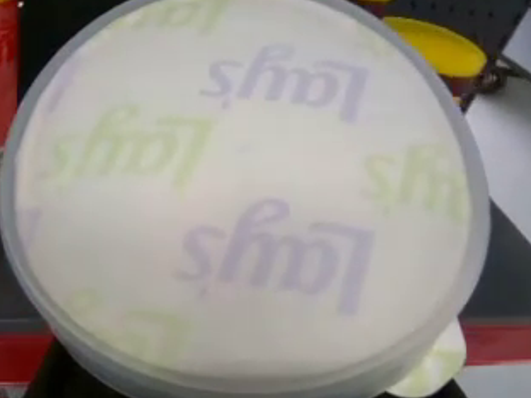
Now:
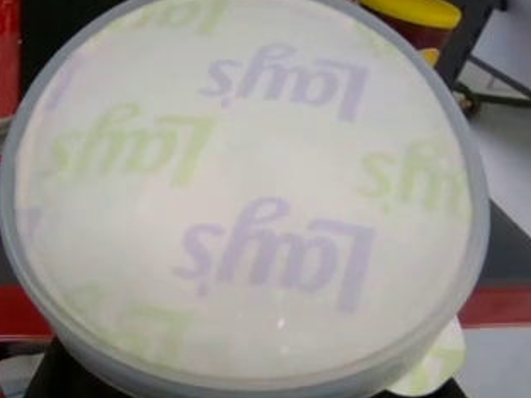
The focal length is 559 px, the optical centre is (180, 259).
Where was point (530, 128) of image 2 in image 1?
out of view
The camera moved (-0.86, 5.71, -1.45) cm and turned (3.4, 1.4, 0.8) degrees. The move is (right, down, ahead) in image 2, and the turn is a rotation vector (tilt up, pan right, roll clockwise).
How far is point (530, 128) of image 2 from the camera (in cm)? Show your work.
Match in image 1: out of view, so can't triangulate
Depth by eye ≈ 336.7 cm
